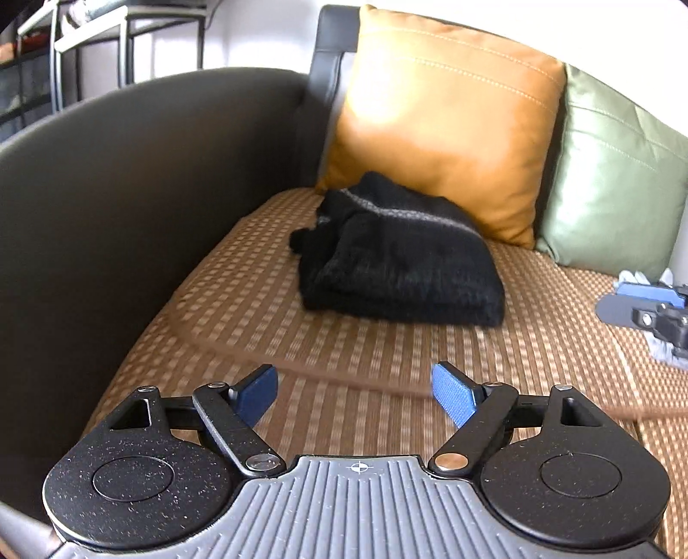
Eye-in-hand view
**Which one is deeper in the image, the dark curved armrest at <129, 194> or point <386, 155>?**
point <386, 155>

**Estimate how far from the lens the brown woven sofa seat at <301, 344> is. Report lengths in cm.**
28.9cm

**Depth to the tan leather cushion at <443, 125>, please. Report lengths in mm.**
458mm

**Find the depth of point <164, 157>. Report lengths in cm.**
30.5cm

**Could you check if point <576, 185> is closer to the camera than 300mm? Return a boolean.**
false

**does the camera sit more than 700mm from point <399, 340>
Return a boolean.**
false

